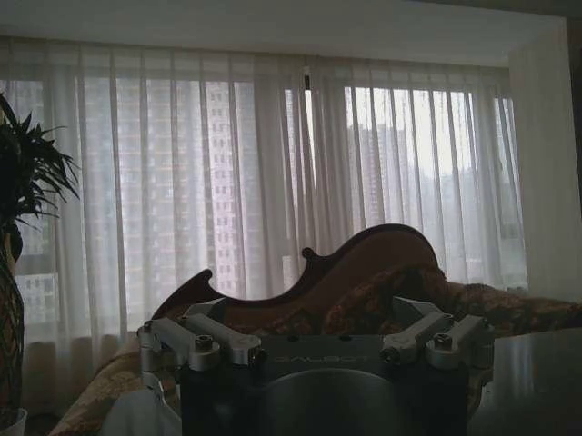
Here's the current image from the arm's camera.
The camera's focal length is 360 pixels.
What is the distance between the camera and the point at (289, 49)? Measure in m. Leave out the unit.
2.4
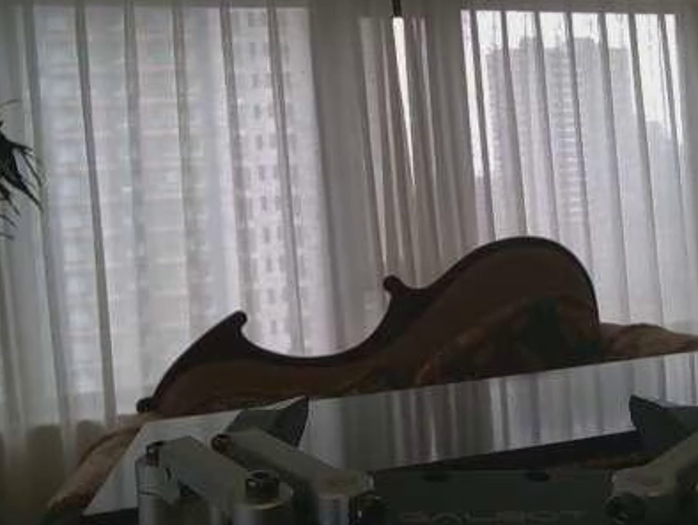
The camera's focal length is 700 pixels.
What is the distance between the camera and the point at (401, 236)? Measure in m. Leave out the unit.
3.2
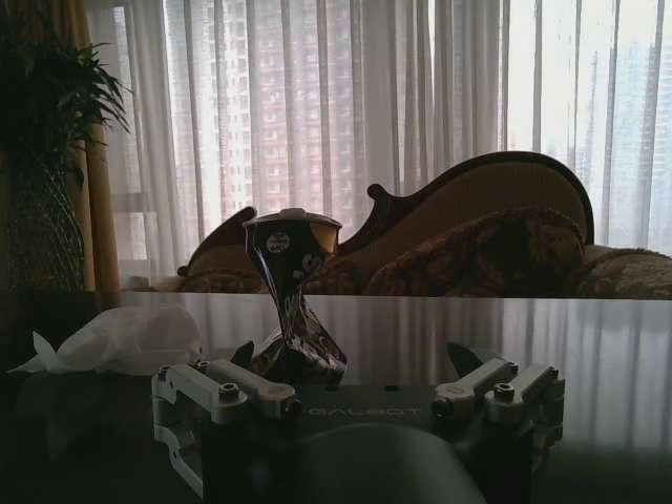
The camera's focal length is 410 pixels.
What is the distance between the camera and the point at (183, 320)? Measure in m. Leave out the unit.
0.3
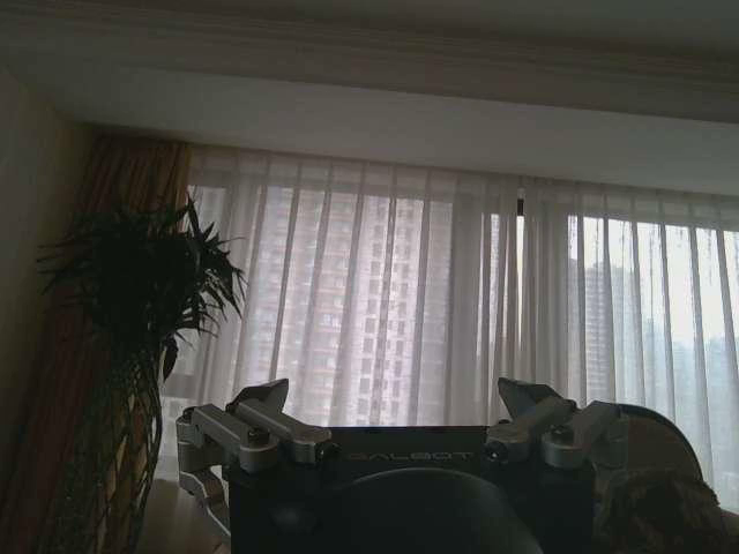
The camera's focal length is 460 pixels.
What is the distance between the camera and the point at (330, 284)? Measure in m. Leave out the unit.
2.6
